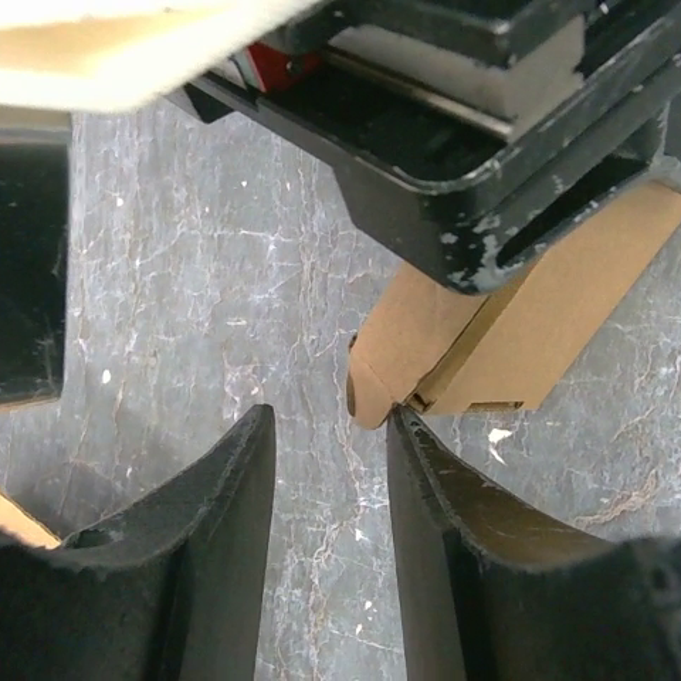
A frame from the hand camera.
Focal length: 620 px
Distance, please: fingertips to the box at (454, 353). Approx. 3.7 cm
